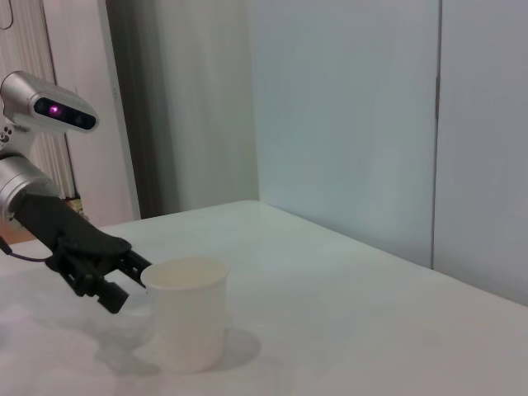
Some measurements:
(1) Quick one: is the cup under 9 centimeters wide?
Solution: yes
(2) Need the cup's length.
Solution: 10.0 centimeters end to end.
